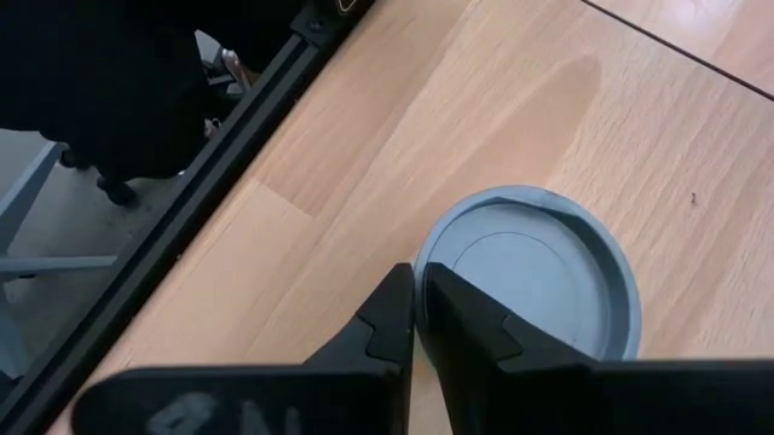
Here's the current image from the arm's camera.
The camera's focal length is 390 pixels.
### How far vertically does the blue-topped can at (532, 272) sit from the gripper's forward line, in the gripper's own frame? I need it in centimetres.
To bring the jaws onto the blue-topped can at (532, 272) vertically in the wrist view, the gripper should travel 0.3 cm up.

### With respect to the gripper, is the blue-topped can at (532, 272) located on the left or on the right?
The blue-topped can at (532, 272) lies to the gripper's right.

